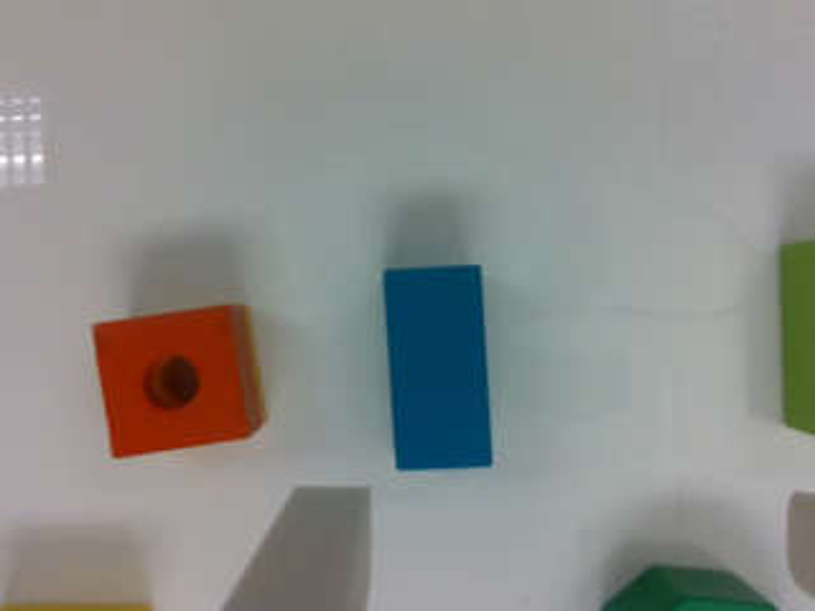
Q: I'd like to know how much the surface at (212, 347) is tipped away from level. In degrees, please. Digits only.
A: 0
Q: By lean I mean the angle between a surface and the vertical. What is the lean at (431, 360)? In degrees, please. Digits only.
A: 90
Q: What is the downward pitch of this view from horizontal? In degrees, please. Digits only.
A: 90
